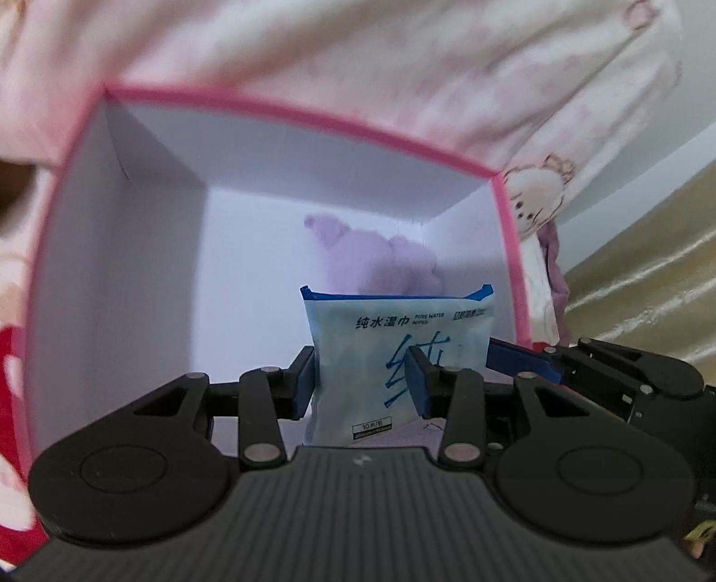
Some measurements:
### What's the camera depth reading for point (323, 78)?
7.0 inches.

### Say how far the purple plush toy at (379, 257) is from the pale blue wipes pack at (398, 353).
I'd say 4.5 inches.

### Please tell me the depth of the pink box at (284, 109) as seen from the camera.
That's 6.4 inches.

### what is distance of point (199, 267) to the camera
Estimated at 8.8 inches.

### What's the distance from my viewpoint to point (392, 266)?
It's about 9.8 inches away.

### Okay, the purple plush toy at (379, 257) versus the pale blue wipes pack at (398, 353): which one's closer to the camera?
The pale blue wipes pack.

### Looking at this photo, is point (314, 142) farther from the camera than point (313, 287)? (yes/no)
no

